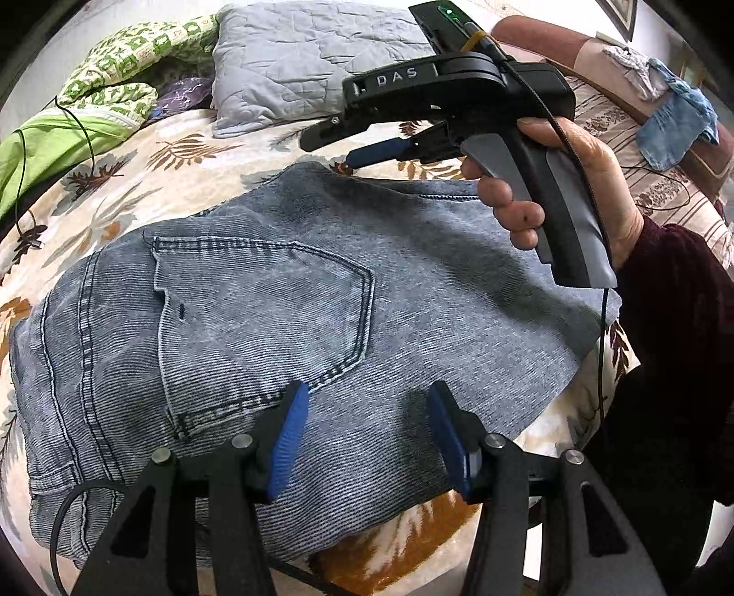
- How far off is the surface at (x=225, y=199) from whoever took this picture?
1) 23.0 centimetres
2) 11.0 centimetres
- 1
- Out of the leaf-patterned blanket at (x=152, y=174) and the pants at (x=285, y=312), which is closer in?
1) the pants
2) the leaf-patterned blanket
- 1
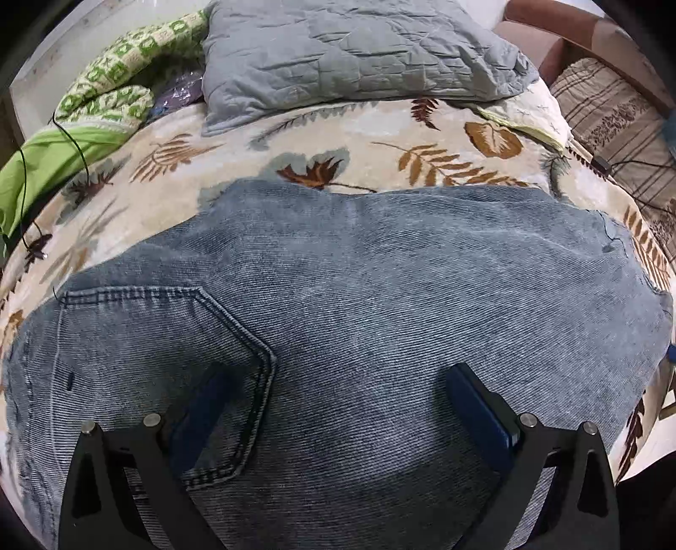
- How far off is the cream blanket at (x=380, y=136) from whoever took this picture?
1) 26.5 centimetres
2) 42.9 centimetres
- 1
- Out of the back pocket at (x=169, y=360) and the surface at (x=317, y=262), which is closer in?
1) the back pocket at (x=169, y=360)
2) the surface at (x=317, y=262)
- 1
